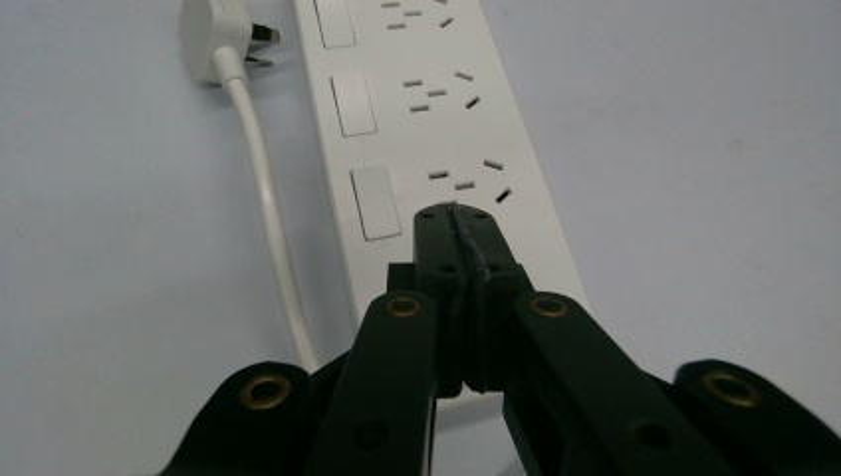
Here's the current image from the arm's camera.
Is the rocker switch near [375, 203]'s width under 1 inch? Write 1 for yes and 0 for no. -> 1
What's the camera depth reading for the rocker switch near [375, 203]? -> 6.4 inches
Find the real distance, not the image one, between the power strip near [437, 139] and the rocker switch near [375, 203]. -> 1.5 inches
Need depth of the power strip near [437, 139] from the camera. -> 6.9 inches
